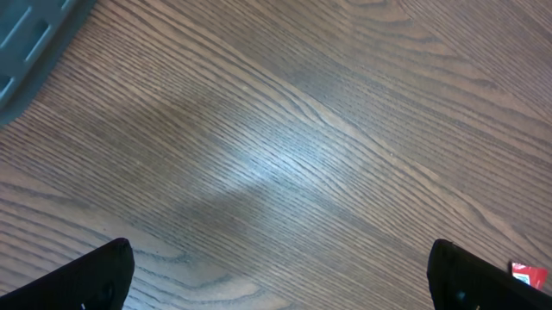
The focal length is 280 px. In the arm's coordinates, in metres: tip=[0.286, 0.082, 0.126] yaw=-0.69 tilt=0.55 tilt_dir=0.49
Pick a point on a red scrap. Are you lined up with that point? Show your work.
Red scrap: at (527, 275)
Where the gripper would land: (238, 205)
Error right in the picture: about 0.301 m
Error up in the picture: about -0.079 m
Picture right, in the arm's axes = (cos(yaw), sin(yaw)) = (cos(-0.69), sin(-0.69)) = (0.771, -0.637)
Picture up, in the arm's axes = (-sin(yaw), cos(yaw)) = (0.637, 0.771)
Move = error right * picture right + error up * picture up = 0.301 * (0.771, -0.637) + (-0.079) * (0.637, 0.771) = (0.182, -0.253) m
Target = tip + move = (0.286, 0.082) + (0.182, -0.253) = (0.468, -0.171) m
Distance to move = sqrt(0.182^2 + (-0.253)^2) = 0.312 m
Lined up (within 0.02 m)? 0.312 >= 0.02, so no
